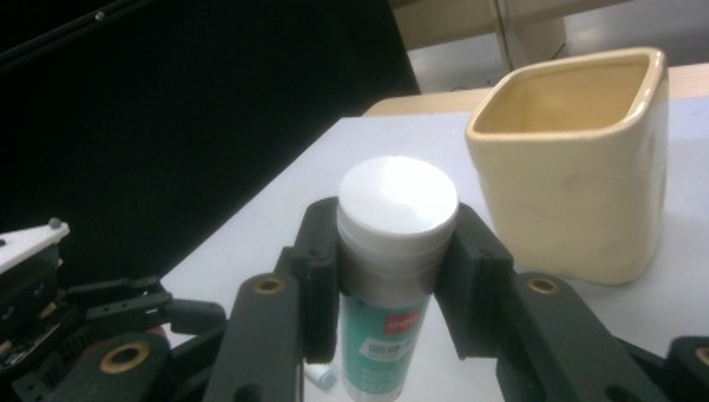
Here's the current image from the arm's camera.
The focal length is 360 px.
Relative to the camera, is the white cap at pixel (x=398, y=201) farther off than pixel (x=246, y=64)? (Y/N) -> N.
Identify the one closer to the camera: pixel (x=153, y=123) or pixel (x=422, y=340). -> Pixel (x=422, y=340), by the look of it.
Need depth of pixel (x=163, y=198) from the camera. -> Around 1130 mm.
